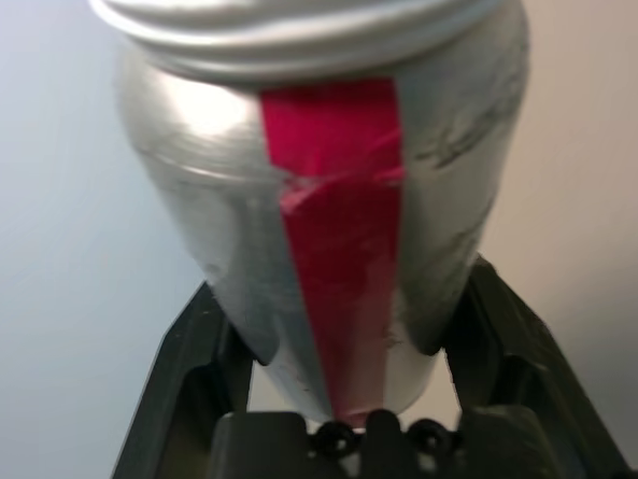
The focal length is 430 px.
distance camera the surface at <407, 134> Looks like 0.050 m.
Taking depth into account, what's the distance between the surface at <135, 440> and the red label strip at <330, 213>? Approximately 0.049 m.
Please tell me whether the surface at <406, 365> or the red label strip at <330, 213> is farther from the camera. The surface at <406, 365> is the more distant one.
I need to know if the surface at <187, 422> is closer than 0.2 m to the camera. yep
